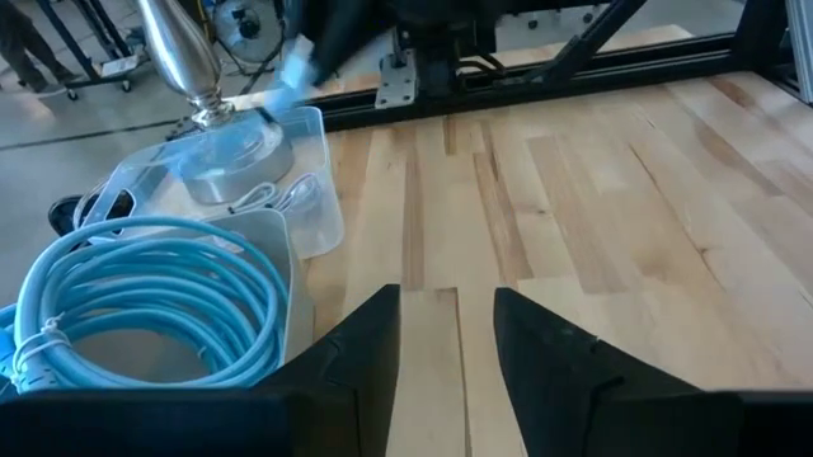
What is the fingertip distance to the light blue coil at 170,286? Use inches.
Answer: 8.3
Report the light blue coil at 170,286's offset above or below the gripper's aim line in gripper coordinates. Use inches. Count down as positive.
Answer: 2.4
